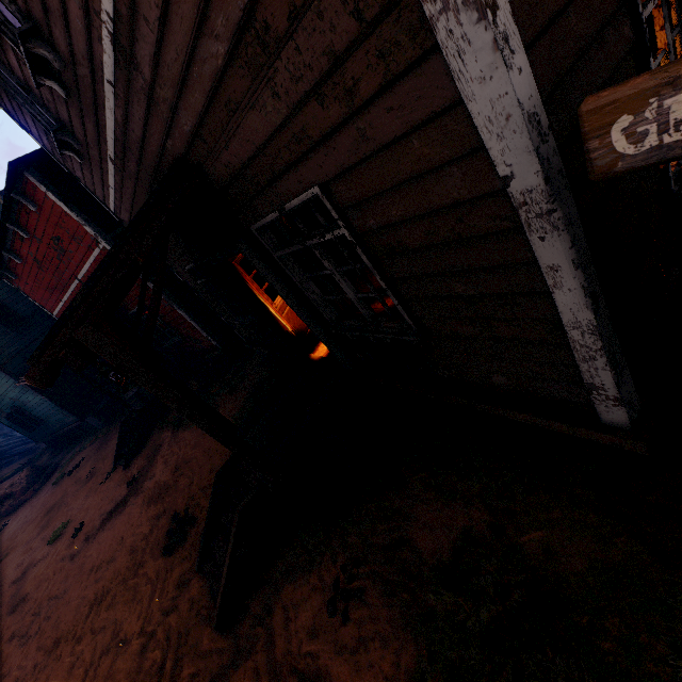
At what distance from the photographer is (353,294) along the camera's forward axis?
339 centimetres

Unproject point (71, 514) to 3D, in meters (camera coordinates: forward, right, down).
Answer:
(10.91, -8.61, 5.54)

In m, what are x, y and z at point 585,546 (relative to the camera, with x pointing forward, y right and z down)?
(2.77, 1.99, 1.67)

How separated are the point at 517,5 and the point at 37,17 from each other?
13.4ft

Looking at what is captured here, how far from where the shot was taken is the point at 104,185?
5.96 meters

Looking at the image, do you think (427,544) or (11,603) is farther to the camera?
(11,603)

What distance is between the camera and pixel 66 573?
827cm

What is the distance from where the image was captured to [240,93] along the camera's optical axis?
219 centimetres

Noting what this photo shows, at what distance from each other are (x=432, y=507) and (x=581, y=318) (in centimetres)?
283

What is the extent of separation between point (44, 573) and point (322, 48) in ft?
42.6

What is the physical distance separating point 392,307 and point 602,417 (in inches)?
138

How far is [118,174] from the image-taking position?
494 centimetres

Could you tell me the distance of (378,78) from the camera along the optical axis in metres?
1.55

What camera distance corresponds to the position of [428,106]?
1506 millimetres

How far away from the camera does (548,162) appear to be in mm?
1435

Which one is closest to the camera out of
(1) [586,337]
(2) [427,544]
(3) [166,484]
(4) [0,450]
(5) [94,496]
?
(1) [586,337]

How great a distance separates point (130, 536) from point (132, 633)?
104 inches

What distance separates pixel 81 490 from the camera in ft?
39.4

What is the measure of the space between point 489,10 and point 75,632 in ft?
32.7

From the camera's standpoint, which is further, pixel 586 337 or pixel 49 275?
pixel 49 275

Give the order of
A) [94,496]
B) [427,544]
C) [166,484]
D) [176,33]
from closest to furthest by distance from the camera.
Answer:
1. [176,33]
2. [427,544]
3. [166,484]
4. [94,496]

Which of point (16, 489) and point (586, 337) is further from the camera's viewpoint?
point (16, 489)

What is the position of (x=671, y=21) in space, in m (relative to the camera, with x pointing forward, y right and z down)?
(2.41, 2.34, -2.25)
